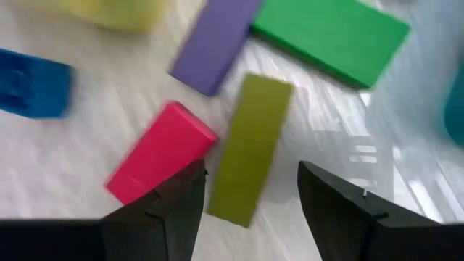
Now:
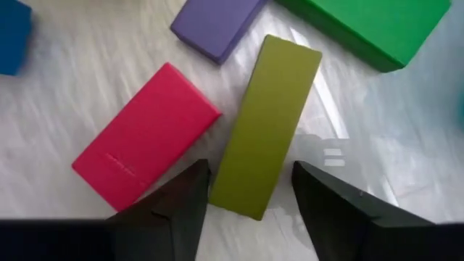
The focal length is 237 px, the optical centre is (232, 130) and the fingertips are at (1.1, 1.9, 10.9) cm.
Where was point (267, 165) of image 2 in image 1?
[252, 178]
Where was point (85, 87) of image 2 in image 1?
[110, 120]
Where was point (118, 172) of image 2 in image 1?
[139, 190]
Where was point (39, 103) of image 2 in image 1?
[80, 135]
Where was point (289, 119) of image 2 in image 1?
[269, 140]
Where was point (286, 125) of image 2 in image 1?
[266, 144]
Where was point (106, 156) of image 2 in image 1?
[131, 179]
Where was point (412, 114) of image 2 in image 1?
[392, 125]
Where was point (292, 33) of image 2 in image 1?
[273, 63]
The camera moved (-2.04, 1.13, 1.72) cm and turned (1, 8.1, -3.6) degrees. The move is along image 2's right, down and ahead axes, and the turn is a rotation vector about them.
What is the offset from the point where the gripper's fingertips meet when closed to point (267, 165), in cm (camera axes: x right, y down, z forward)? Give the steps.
In image 1: (252, 178)
Lens distortion: small
With the camera's turn undone = (252, 178) rotated by (-1, -8.1, 3.6) degrees = (215, 182)
Shift in x = 215 - 267 = -52 px
Pixels from centre = 215 - 232 = -17 px
Depth = (focal length · move right - pixels from centre · move ahead) / shift = (237 · (-2.04) - (-17) · 1.72) / (-52) = (-483.48 - (-29.24)) / (-52) = -454.24 / (-52) = 8.7 cm
Right of the camera = (x - centre x) · depth / focal length = (267 - 232) · 8.7 / 237 = 1.3 cm
Down from the camera = (y - centre y) · depth / focal length = (165 - 130) · 8.7 / 237 = 1.3 cm
Offset = (right, down, depth) - fingertips = (1.3, 1.3, 8.7) - (1.1, 1.9, 10.9) = (0.2, -0.6, -2.2) cm
If I closed now, would that point be between the fingertips? maybe
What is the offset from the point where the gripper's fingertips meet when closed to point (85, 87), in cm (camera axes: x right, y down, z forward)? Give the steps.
In image 1: (110, 120)
Lens distortion: small
With the camera's turn undone = (110, 120) rotated by (-1, -8.1, 3.6) degrees = (65, 114)
Shift in y = 114 - 87 = 27 px
Pixels from centre = 114 - 130 = -16 px
Depth = (focal length · move down - pixels from centre · move ahead) / shift = (237 · 1.13 - (-16) · 1.72) / 27 = (267.81 - (-27.52)) / 27 = 295.33 / 27 = 10.9 cm
Right of the camera = (x - centre x) · depth / focal length = (85 - 232) · 10.9 / 237 = -6.8 cm
Down from the camera = (y - centre y) · depth / focal length = (87 - 130) · 10.9 / 237 = -2.0 cm
Offset = (right, down, depth) - fingertips = (-6.8, -2.0, 10.9) - (1.1, 1.9, 10.9) = (-7.9, -3.9, 0.0) cm
If I closed now, would that point be between the fingertips? no
